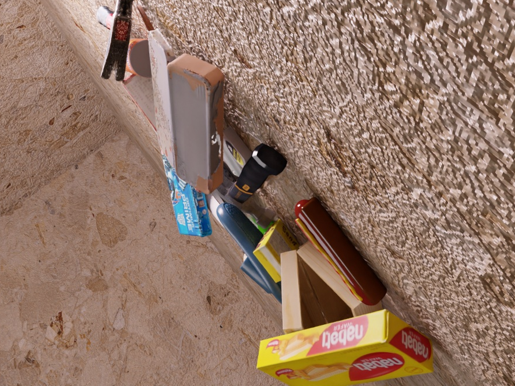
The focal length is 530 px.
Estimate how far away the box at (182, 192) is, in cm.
121.5
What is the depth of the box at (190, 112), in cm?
76.7
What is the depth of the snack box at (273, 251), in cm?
87.5
